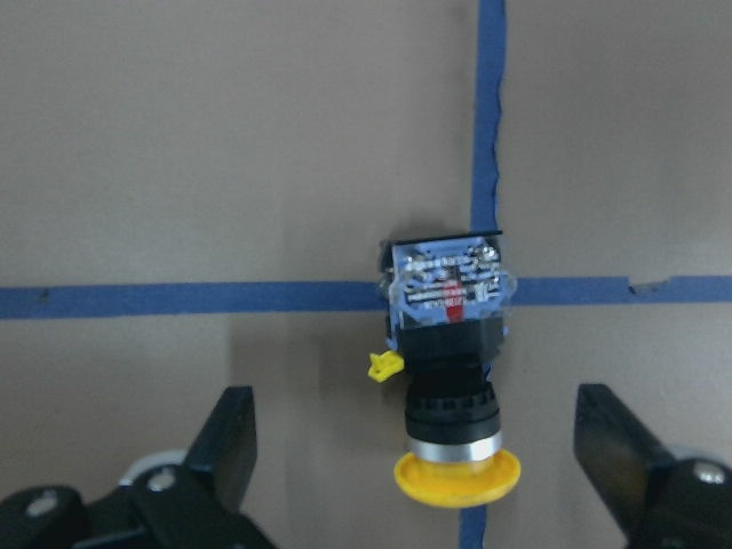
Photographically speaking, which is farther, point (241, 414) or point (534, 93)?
point (534, 93)

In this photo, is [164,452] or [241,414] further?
[164,452]

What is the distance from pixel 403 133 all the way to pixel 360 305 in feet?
0.19

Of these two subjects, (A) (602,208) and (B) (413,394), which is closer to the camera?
(B) (413,394)

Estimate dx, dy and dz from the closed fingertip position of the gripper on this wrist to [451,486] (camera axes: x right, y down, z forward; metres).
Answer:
(0.011, 0.024, -0.003)

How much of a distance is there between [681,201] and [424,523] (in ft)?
0.48

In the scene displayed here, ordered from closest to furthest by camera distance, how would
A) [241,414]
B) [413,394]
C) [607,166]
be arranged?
[241,414] < [413,394] < [607,166]

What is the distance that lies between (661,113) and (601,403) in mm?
111

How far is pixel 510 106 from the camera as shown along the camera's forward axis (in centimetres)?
17.8

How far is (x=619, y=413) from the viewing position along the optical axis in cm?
12.7

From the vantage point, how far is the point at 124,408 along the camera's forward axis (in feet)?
0.56

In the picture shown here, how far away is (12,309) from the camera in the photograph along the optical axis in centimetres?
16.3

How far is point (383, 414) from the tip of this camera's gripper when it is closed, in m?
0.03

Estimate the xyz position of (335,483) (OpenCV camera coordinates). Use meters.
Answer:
(-0.014, 0.072, 0.184)

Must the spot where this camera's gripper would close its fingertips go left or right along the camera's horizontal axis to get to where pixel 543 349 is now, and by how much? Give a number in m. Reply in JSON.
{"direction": "right", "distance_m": 0.048}

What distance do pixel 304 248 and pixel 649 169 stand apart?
12.3cm

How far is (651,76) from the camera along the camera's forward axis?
18.4 cm

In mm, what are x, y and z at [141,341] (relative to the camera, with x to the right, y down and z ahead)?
(-74, 22, 170)

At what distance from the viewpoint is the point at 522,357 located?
188 mm

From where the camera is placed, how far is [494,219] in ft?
0.59

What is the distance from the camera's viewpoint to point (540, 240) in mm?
184

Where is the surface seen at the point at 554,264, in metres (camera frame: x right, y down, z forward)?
(0.062, -0.003, 0.186)

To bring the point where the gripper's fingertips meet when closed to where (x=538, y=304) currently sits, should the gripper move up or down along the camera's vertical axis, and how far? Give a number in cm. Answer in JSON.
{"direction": "up", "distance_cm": 2.7}

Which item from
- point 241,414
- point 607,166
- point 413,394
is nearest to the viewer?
point 241,414

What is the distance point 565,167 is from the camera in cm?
18.3

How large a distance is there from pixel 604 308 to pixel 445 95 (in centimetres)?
9.3
